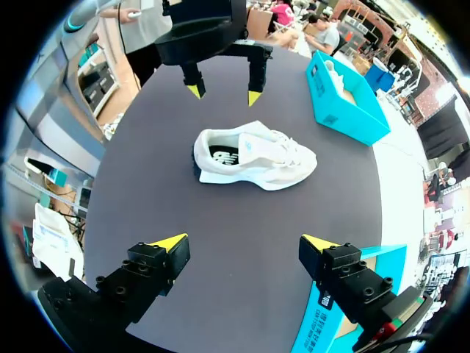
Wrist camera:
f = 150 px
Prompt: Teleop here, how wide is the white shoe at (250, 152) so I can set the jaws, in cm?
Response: ~12.5 cm

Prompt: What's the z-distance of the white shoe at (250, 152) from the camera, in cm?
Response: ~28.1 cm

